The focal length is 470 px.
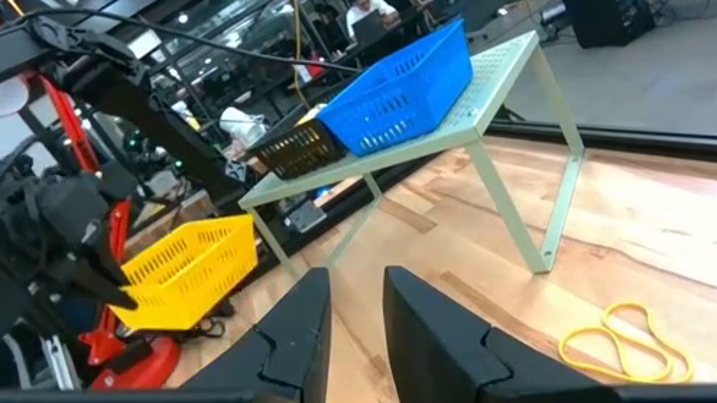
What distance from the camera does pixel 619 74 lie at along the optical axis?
3027mm

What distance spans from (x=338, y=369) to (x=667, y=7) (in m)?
3.819

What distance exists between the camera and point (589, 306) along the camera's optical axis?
0.372 meters

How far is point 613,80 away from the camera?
2.995 meters

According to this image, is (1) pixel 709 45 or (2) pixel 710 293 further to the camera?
(1) pixel 709 45

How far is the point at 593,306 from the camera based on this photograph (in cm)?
37.0

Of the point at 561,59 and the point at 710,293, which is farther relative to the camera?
the point at 561,59

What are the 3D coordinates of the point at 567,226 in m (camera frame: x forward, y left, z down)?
(0.471, -0.201, 0.024)

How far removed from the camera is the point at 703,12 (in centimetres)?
314.0

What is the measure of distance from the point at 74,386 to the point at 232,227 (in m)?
0.377

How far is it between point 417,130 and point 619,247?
197 mm

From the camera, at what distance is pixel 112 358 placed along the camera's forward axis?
63.3 centimetres

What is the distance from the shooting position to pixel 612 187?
487mm

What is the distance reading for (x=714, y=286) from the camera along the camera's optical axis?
335 mm

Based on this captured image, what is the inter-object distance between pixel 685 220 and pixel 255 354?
43.6 centimetres

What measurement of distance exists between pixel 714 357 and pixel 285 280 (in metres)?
0.515

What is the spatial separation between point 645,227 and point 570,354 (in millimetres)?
146

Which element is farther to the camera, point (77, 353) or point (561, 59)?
point (561, 59)

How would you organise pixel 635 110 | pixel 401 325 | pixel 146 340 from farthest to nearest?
pixel 635 110 → pixel 146 340 → pixel 401 325

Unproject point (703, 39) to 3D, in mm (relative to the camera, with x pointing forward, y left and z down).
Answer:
(2854, -1961, -922)

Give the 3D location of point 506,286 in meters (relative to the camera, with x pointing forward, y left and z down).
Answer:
(0.438, -0.134, 0.078)

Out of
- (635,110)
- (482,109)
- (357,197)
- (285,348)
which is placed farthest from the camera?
(635,110)

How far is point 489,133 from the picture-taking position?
2.506 feet
